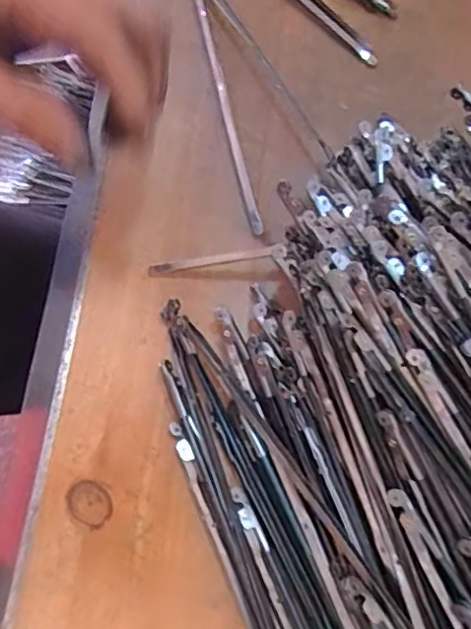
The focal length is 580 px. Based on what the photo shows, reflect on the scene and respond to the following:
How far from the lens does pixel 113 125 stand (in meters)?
0.237

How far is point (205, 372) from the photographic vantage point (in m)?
0.262

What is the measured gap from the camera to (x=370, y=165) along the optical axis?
0.291m

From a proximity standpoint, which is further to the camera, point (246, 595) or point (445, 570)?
point (246, 595)

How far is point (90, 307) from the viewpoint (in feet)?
0.939

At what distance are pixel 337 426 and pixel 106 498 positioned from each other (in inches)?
4.06

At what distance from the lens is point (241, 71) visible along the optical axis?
336mm

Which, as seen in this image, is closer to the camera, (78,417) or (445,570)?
(445,570)

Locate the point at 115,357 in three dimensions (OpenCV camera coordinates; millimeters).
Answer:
(-56, 20, 276)

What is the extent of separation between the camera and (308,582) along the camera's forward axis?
0.232 m

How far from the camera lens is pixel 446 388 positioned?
0.715 ft

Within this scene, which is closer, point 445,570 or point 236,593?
point 445,570

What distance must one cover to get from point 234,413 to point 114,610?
90 mm

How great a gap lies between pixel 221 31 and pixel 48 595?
31.0 centimetres

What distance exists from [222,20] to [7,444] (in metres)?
0.719

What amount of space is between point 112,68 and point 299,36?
18.7 cm

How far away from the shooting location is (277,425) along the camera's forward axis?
24.8cm

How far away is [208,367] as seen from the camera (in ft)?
0.862

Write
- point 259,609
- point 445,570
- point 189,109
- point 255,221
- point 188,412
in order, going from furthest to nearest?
point 189,109
point 255,221
point 188,412
point 259,609
point 445,570

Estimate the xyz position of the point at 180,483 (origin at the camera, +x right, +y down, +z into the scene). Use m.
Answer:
(-0.023, 0.073, 0.254)

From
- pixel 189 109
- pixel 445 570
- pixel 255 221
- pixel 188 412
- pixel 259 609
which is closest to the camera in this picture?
pixel 445 570

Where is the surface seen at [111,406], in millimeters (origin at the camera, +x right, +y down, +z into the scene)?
(-56, 42, 266)

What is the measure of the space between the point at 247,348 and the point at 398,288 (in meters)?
0.071
